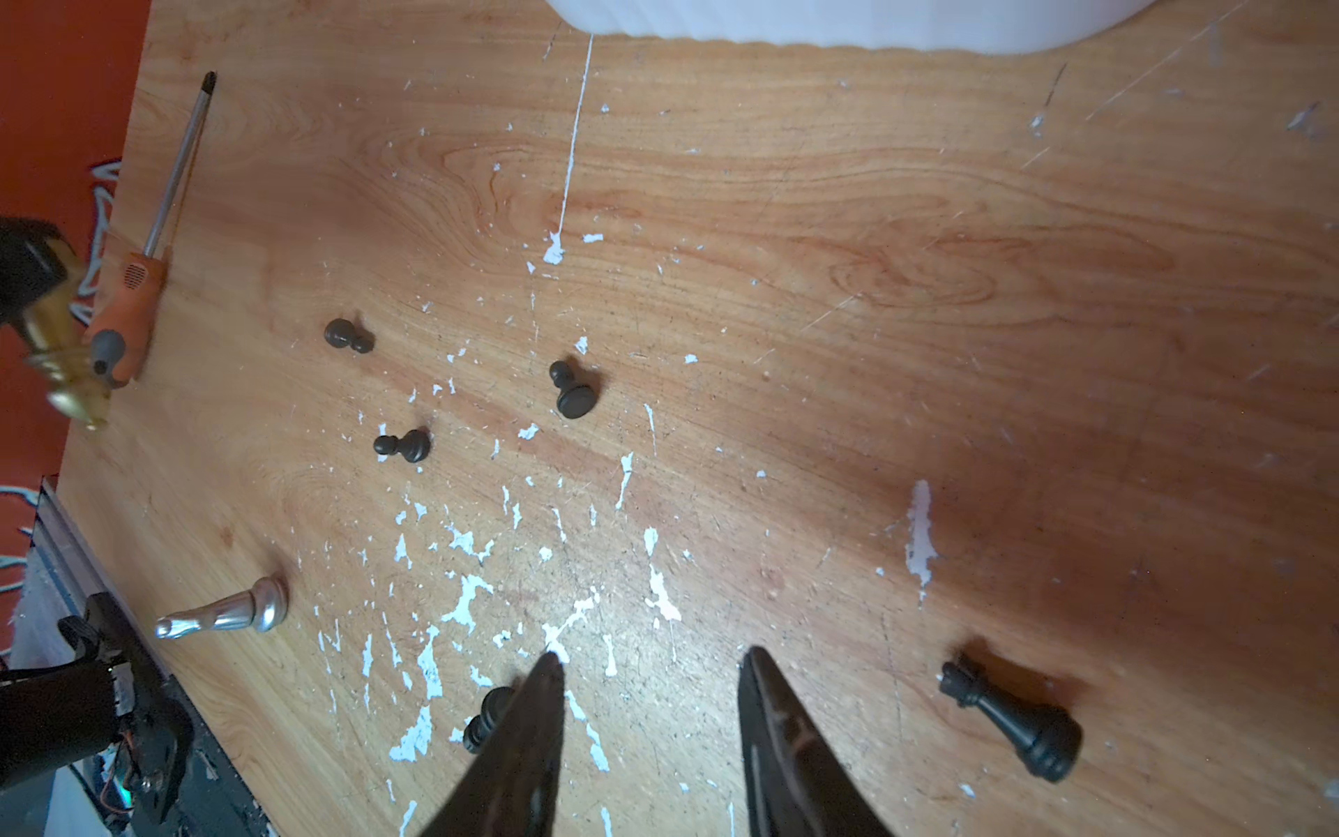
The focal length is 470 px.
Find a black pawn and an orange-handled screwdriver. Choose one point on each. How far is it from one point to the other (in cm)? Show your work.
Black pawn: at (574, 393), depth ~ 18.7 cm
Orange-handled screwdriver: at (118, 333), depth ~ 38.6 cm
Offset across the image ~ 41.3 cm
Depth offset = 38.6 - 18.7 = 19.9 cm
Distance = sqrt(offset across the image**2 + depth offset**2) = sqrt(41.3**2 + 19.9**2) = 45.8 cm
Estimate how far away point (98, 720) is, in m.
0.347
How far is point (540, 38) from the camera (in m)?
0.223
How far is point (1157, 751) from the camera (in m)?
0.116
